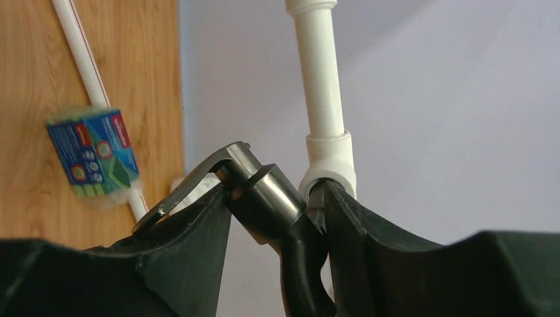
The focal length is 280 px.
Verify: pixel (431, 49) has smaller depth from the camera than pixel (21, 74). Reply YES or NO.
NO
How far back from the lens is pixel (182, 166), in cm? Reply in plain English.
Estimated at 69.1 cm.
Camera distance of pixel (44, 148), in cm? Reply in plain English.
Around 37.6 cm.
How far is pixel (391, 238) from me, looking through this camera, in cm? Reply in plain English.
The camera is 7.8 cm from pixel (391, 238).
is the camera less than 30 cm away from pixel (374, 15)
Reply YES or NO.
NO
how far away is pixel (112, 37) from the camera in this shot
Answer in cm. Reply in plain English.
Roughly 51.0 cm from the viewpoint.
